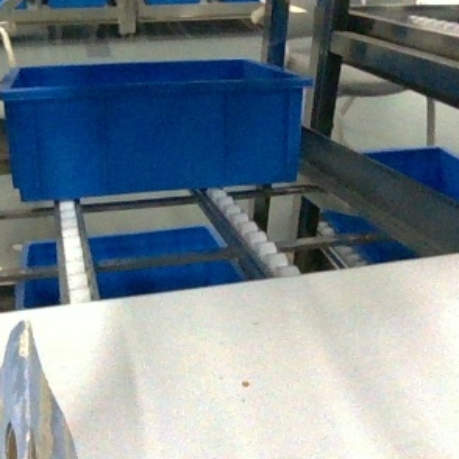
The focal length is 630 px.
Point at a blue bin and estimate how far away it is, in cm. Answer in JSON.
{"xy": [244, 135], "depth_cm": 93.7}
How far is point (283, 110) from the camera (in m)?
0.937
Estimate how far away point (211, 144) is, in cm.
93.2
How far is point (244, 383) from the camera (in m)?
0.453
